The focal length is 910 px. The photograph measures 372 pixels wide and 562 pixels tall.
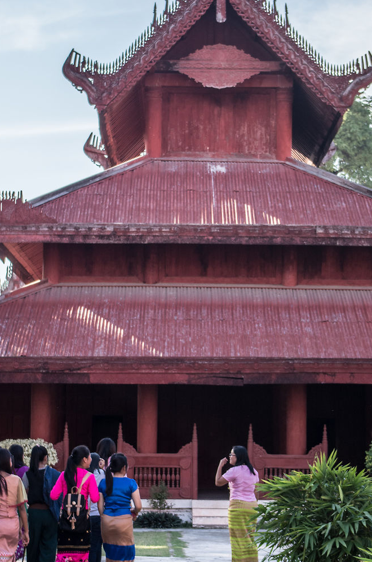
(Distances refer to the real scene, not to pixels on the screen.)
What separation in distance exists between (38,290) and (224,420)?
5.97 m

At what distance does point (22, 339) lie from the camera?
20.1 m

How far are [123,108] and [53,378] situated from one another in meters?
8.94

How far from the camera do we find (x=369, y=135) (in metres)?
42.6

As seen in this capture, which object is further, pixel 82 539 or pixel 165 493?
pixel 165 493

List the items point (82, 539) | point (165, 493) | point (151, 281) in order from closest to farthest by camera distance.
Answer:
point (82, 539) → point (165, 493) → point (151, 281)

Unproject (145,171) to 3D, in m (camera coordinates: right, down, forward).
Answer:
(-1.06, -2.84, 23.66)

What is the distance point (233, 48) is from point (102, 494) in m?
16.6

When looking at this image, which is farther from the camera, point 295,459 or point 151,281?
point 151,281

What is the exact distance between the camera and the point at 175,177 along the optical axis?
921 inches

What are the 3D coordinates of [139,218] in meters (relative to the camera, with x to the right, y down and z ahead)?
(-1.12, -1.50, 21.82)

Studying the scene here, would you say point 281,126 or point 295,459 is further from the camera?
point 281,126

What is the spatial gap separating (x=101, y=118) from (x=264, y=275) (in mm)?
6247

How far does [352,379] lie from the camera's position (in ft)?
63.3

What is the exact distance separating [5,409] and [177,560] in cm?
1108

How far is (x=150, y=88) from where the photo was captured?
24.3 meters

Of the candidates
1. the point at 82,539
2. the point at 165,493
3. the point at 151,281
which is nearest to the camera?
the point at 82,539

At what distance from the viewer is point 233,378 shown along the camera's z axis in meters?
19.2

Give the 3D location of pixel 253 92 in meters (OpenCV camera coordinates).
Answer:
(1.82, -5.11, 24.64)

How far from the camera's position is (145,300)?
21.4 meters

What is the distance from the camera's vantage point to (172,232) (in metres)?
21.0

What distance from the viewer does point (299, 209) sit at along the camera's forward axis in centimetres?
2230

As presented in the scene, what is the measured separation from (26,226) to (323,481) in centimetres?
1372
